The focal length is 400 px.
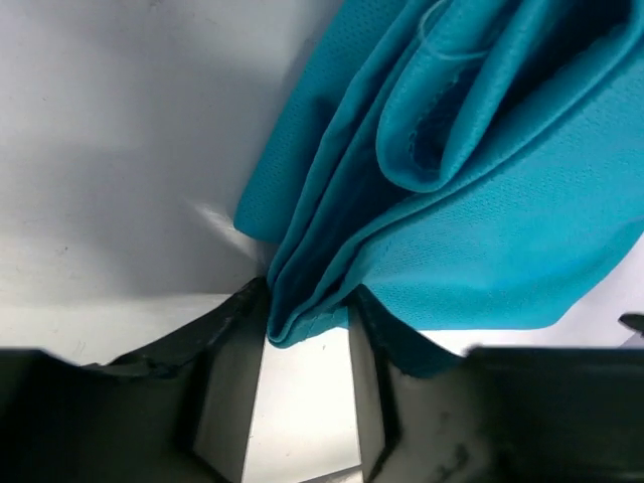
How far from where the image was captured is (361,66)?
9.8 cm

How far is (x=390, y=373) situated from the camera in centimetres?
6.6

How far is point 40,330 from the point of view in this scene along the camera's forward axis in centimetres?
12.3

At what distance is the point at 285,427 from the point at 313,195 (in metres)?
0.186

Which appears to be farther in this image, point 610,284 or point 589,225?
point 610,284

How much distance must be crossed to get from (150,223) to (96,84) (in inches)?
1.64

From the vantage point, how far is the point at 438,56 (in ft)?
0.307

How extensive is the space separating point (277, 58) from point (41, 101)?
56 millimetres

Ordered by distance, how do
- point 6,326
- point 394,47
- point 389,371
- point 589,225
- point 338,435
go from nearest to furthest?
point 389,371, point 394,47, point 6,326, point 589,225, point 338,435

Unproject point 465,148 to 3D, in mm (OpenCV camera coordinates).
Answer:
(39, -26, 108)

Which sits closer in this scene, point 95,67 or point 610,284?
point 95,67

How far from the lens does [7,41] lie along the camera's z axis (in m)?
0.077

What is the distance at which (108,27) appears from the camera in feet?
0.272

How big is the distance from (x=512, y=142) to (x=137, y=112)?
104 millimetres

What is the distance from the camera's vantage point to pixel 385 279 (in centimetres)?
15.1

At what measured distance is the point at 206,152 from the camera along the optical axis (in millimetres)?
111

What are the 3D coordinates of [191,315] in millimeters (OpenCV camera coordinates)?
(-50, 27, 149)
